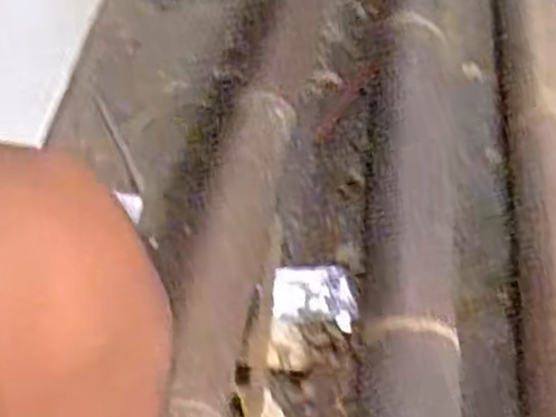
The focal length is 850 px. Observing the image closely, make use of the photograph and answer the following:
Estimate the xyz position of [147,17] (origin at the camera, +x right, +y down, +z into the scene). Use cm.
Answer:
(-19.4, -28.3, 123.4)

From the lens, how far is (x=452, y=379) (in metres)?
0.751

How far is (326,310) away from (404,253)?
117mm

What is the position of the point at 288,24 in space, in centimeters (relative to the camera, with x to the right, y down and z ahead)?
(1.5, -27.5, 124.6)

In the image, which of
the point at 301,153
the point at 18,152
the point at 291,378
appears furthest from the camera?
the point at 301,153

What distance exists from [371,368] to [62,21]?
0.741 m

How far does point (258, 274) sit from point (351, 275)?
108 millimetres

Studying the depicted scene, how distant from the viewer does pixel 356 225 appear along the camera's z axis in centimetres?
89.4

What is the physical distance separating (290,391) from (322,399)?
29mm

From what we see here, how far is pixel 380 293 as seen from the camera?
0.840m

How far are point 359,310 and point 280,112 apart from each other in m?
0.246

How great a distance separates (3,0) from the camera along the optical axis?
3.889 feet

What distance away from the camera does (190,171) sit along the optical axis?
0.903 meters

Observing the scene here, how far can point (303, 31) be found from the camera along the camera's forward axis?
124.0cm

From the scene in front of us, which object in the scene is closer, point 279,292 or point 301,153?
point 279,292

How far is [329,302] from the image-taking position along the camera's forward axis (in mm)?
813

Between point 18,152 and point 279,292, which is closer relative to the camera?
point 18,152

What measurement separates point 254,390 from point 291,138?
0.305m

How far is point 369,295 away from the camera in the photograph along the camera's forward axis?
836 mm

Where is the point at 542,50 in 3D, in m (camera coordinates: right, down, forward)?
(0.316, -0.189, 1.016)

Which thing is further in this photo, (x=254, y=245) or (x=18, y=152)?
(x=254, y=245)

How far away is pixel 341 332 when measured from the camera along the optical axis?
2.612ft

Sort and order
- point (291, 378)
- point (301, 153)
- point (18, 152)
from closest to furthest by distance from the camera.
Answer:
point (18, 152) → point (291, 378) → point (301, 153)
